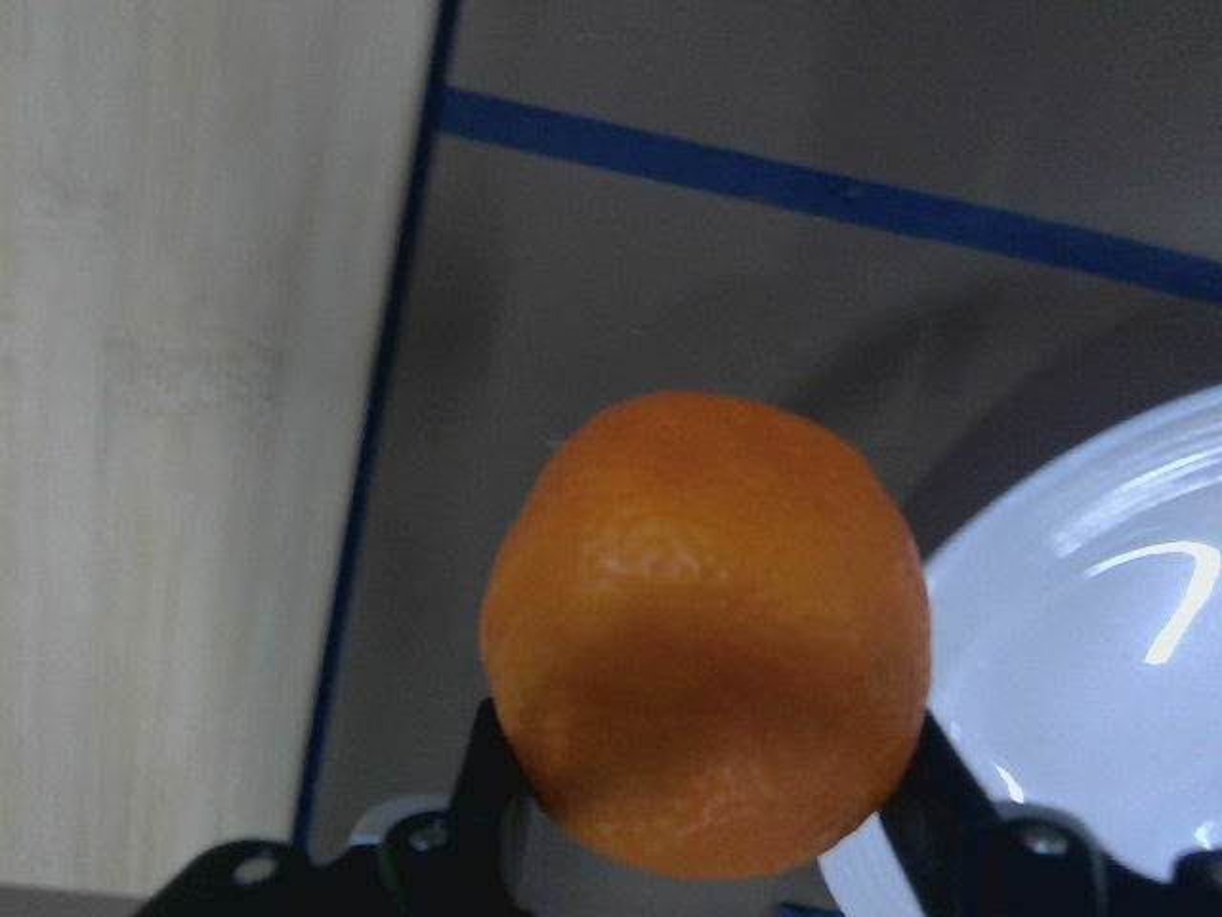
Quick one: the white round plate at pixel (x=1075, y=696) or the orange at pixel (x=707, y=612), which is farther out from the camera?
The white round plate, it's more distant.
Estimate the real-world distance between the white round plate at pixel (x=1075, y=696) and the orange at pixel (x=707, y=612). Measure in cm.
Looks like 18.6 cm.
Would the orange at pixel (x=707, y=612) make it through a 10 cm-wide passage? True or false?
true
